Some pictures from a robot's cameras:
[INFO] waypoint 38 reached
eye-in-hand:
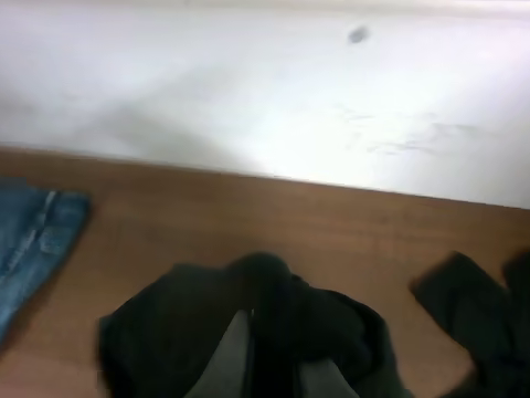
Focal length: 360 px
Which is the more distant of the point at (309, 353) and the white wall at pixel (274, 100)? the white wall at pixel (274, 100)
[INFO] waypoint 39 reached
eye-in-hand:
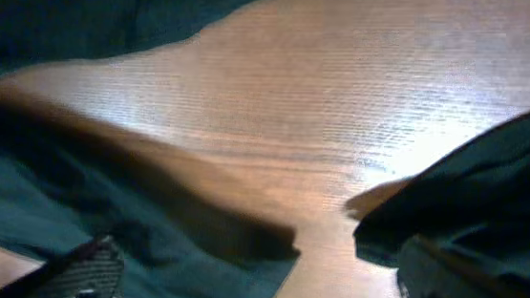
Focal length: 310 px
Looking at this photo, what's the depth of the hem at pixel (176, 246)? 0.234 meters
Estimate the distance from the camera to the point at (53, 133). 0.255 meters
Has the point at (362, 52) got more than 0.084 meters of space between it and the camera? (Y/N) Y
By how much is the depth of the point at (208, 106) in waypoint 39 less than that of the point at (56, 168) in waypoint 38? 0.608 meters
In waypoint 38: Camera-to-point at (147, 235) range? 0.704 meters
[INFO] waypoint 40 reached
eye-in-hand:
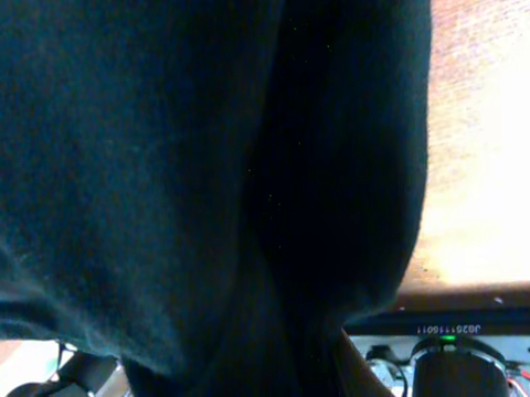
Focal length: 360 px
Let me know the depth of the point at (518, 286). 0.235 meters
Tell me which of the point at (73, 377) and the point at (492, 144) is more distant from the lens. the point at (73, 377)
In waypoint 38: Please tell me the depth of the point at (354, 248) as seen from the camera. 0.662 meters
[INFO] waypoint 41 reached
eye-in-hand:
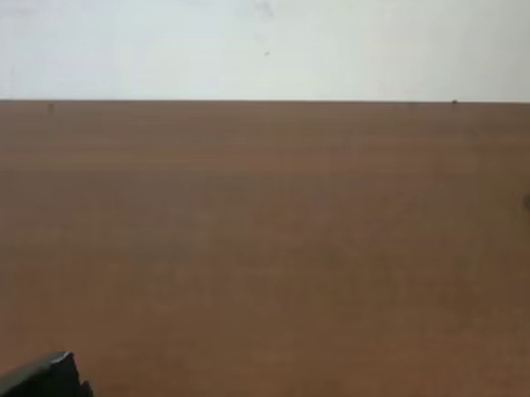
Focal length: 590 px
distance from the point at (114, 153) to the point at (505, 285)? 0.355 meters
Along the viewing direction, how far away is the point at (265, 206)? 0.459 meters
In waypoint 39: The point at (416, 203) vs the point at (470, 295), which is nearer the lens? the point at (470, 295)
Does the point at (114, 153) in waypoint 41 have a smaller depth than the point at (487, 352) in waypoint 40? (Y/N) N
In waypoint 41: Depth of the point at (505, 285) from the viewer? 0.359 meters
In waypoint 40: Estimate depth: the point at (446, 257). 0.247 meters
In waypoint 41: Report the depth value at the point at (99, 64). 0.634 meters
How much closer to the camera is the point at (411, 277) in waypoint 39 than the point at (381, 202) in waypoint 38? 0.626 meters
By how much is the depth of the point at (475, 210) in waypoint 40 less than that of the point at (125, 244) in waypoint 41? 0.212 meters
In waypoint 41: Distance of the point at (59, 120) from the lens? 0.616 meters
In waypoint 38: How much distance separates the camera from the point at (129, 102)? 0.663 meters
